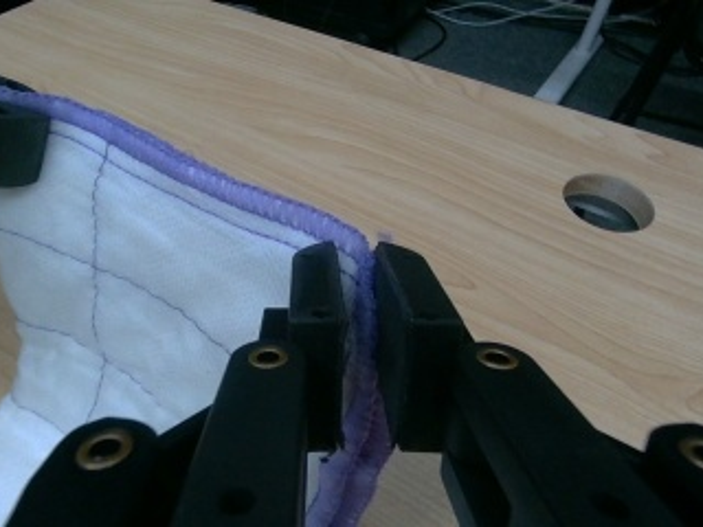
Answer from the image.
please estimate depth for the point at (462, 290)
Measure in m. Answer in a sentence.
Answer: The photo places the point at (462, 290) at a depth of 0.250 meters.
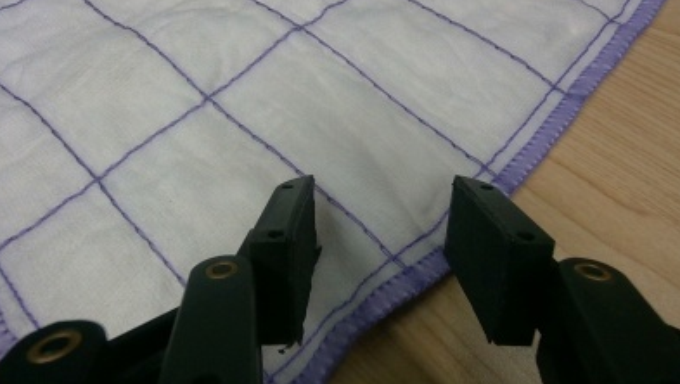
please estimate depth for the point at (637, 260)
Measure in m. Answer in a sentence.
Answer: The photo places the point at (637, 260) at a depth of 0.108 meters.
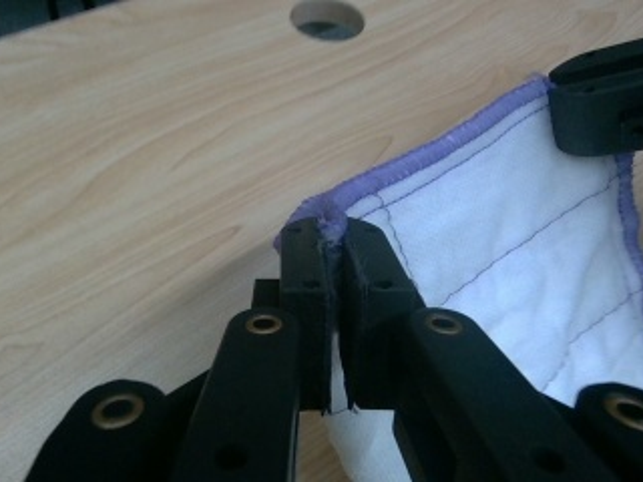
please estimate depth for the point at (531, 223)
Measure in m. Answer in a sentence.
Answer: The photo places the point at (531, 223) at a depth of 0.158 meters.
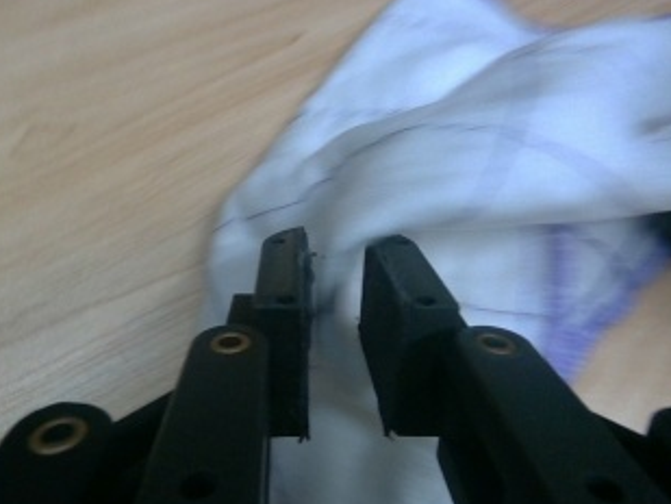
please estimate depth for the point at (535, 313)
Measure in m. Answer in a sentence.
Answer: The photo places the point at (535, 313) at a depth of 0.136 meters.
